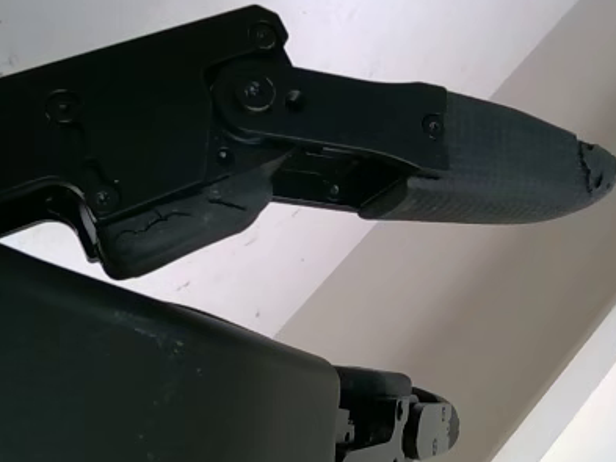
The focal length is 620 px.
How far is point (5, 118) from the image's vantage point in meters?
0.073

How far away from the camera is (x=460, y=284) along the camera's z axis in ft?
2.764

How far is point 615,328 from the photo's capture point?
75.6cm

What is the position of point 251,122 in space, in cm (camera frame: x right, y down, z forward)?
(-0.8, -1.5, 8.4)

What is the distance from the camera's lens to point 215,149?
0.274 ft

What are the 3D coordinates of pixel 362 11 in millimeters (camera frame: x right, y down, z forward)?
(37, -150, 414)

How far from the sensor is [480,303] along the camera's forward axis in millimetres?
849

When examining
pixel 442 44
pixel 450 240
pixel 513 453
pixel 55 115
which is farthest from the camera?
pixel 450 240

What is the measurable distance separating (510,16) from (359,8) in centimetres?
30.5

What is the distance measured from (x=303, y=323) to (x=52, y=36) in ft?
1.940

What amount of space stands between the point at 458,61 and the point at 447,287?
0.336 m

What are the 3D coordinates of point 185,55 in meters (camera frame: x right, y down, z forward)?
(-0.017, -0.024, 0.084)

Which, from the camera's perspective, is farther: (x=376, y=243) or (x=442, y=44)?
(x=376, y=243)

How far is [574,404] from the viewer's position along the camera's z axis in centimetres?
73.8

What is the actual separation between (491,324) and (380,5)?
1.808 ft

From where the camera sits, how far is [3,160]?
2.87 inches

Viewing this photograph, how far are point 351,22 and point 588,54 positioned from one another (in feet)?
2.282

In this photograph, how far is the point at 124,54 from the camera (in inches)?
3.15

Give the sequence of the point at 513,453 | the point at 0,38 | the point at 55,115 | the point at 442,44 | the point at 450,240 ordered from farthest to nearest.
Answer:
the point at 450,240
the point at 513,453
the point at 442,44
the point at 0,38
the point at 55,115

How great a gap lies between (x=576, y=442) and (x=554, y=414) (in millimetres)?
80

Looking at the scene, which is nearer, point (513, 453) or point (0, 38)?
point (0, 38)

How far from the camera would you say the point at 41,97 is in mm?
75

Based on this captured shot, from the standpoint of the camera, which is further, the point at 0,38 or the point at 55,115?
the point at 0,38
